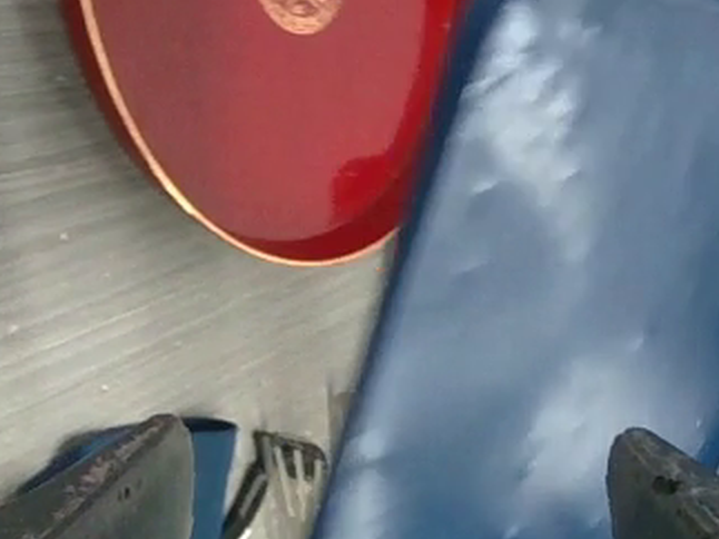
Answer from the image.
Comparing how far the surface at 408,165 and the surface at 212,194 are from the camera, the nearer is the surface at 212,194.
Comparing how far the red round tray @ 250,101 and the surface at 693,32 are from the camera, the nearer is the surface at 693,32.
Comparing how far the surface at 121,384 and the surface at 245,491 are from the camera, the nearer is the surface at 121,384.
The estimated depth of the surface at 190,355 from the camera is 467 mm.
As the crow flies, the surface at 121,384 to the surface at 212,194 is 98 mm.
